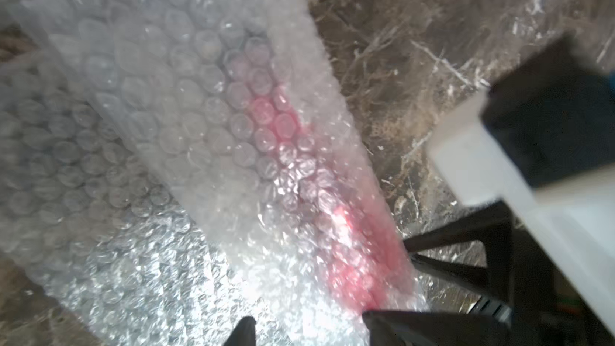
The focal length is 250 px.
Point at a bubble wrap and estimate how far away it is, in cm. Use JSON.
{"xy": [194, 52], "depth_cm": 13.2}
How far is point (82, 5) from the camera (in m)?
0.110
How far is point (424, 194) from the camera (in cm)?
23.5
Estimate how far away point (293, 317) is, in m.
0.189
